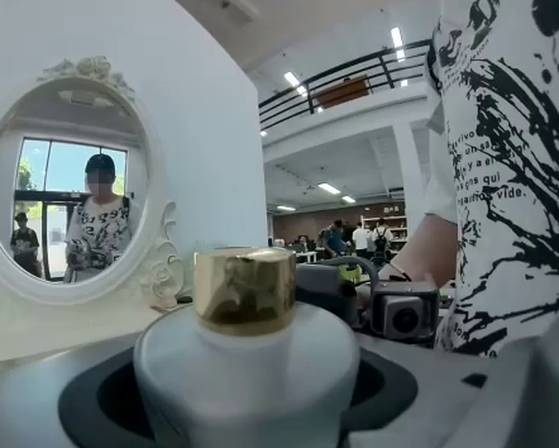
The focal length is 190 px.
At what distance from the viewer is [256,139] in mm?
1108

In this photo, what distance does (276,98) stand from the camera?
340.7 centimetres

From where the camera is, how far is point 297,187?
15.507 feet

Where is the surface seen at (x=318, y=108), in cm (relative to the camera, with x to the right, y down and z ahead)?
(71.9, -202.0, 312.7)

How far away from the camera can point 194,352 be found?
0.060 meters

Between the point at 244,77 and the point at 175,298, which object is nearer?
the point at 175,298

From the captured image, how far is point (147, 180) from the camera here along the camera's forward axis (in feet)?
1.641

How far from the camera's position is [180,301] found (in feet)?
1.641

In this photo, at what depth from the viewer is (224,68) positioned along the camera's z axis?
903mm

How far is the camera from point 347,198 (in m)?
5.360

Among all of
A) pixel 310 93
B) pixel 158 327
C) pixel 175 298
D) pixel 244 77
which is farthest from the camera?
pixel 310 93

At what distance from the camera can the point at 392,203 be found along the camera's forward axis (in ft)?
16.758

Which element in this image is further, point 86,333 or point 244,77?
point 244,77

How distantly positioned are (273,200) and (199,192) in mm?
4245

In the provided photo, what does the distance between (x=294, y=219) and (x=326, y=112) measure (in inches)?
113.09

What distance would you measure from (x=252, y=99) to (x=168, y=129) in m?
0.779

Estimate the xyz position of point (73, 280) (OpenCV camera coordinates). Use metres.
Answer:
(-0.509, 0.136, 0.300)

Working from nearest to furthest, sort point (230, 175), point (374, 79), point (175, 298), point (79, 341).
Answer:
point (79, 341) < point (175, 298) < point (230, 175) < point (374, 79)

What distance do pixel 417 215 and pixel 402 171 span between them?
582 mm

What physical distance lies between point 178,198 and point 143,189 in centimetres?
12.0

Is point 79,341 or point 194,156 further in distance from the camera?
point 194,156

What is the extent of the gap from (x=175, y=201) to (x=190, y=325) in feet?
1.932

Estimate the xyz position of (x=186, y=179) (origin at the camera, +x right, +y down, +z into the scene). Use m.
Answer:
(-0.325, -0.165, 0.619)
